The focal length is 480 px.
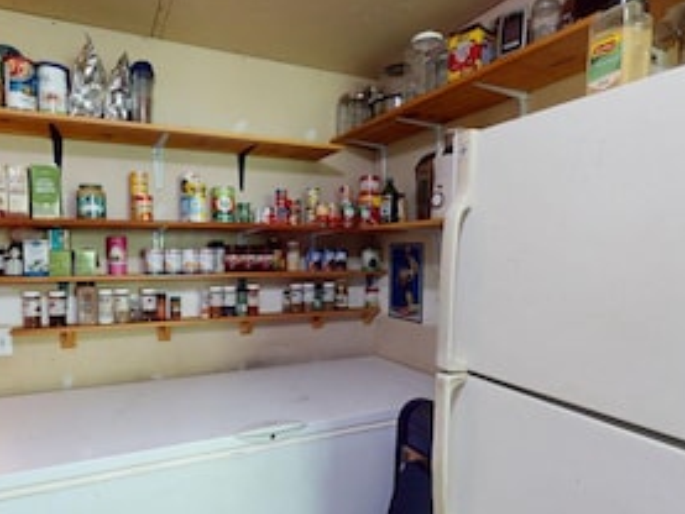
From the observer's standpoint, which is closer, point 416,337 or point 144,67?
point 144,67

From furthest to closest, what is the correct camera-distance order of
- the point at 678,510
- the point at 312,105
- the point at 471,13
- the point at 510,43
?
1. the point at 312,105
2. the point at 471,13
3. the point at 510,43
4. the point at 678,510

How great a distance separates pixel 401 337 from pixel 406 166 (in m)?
0.75

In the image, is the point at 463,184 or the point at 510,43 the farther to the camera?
the point at 510,43

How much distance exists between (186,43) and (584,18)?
54.4 inches

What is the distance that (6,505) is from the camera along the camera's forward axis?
993 millimetres

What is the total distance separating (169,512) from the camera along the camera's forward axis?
120 cm

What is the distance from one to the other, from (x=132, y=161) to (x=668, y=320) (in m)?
1.75

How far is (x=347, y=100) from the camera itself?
2249 mm

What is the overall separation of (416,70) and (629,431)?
62.3 inches

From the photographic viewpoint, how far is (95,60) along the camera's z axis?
63.7 inches

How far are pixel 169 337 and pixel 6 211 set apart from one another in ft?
2.53

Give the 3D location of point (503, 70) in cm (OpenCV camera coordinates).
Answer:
(43, -53, 150)

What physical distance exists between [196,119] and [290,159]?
446 millimetres

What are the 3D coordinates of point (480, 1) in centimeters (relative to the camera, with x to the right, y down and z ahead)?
(44, -88, 179)

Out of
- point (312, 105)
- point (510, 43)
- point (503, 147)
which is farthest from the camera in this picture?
point (312, 105)

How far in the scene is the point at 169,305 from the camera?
1831 mm

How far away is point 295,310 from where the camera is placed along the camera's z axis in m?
2.10

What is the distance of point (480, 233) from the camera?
931 millimetres

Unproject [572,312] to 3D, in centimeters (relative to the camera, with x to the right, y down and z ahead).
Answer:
(32, 8, 77)

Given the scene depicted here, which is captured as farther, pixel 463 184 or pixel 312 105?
pixel 312 105

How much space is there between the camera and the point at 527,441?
83 cm

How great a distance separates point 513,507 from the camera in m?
0.85
